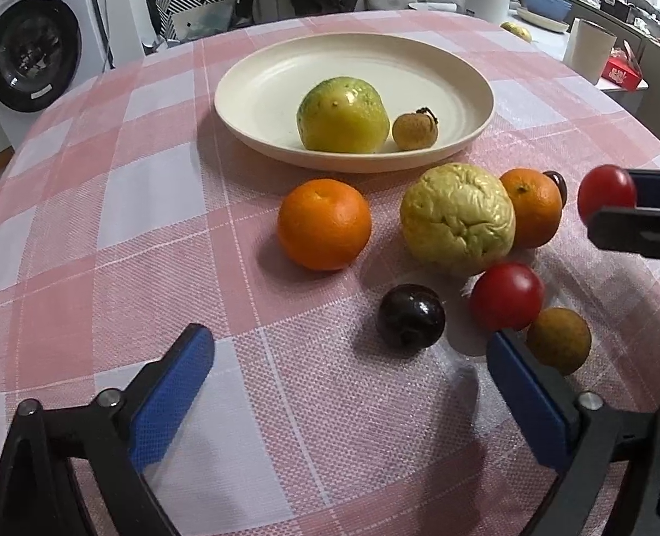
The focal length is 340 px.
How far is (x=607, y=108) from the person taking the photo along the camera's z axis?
0.264 metres

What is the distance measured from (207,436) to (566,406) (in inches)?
5.06

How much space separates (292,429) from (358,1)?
1.360m

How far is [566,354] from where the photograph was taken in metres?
0.110

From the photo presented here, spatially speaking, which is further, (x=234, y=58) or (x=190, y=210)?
(x=234, y=58)

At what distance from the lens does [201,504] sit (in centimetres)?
10.5

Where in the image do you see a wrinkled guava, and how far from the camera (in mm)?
[458,221], 123 mm

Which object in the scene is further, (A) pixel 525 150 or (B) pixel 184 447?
(A) pixel 525 150

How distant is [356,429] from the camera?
0.123m

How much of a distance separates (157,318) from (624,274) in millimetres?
267

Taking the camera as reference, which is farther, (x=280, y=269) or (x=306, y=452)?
(x=280, y=269)

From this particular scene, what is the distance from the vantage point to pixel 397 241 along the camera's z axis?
6.83 inches

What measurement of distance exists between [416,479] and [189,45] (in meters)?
0.538

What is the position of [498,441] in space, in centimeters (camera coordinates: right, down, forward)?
(6.8, 7.4, 11.4)

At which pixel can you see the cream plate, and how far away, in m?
(270, 69), 0.269 m

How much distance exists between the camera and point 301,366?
139mm

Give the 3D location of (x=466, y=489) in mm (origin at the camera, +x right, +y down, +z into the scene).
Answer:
(52, 90, 104)

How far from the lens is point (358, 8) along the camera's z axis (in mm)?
993

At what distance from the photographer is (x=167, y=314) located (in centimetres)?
15.4
